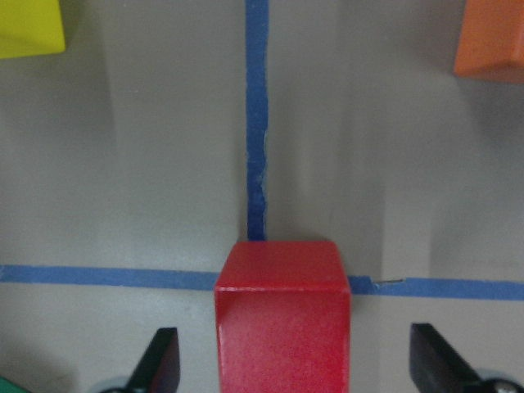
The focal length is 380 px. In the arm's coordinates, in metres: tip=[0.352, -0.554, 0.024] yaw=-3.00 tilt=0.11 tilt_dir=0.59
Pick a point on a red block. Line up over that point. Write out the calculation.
Red block: pixel (282, 314)
Going straight down, the gripper lands at: (291, 333)
Gap right in the image ≈ -0.002 m
Gap up in the image ≈ 0.019 m
Image right, in the arm's axes = (cos(yaw), sin(yaw)) = (cos(-3.00), sin(-3.00)) = (-0.990, -0.141)
Image up, in the arm's axes = (-sin(yaw), cos(yaw)) = (0.141, -0.990)
Move = gap right × image right + gap up × image up = -0.002 × (-0.990, -0.141) + 0.019 × (0.141, -0.990) = (0.005, -0.019) m
Target = tip + move = (0.352, -0.554) + (0.005, -0.019) = (0.357, -0.573) m
Length of the move = √(0.005² + (-0.019)²) = 0.01965 m
Lined up already (within 0.02 m)? 0.01965 < 0.02, so yes
